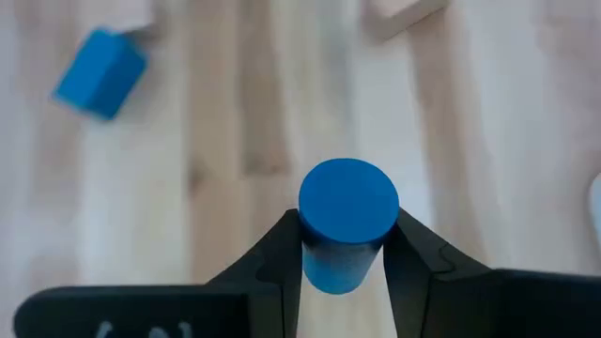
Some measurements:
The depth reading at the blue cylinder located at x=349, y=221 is 8 centimetres.
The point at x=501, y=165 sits 21 centimetres from the camera.
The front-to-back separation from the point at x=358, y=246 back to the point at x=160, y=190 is 15 centimetres.
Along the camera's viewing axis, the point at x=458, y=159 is 21 centimetres out.
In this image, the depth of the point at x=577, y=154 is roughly 20 centimetres.
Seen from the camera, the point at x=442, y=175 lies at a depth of 21 centimetres.
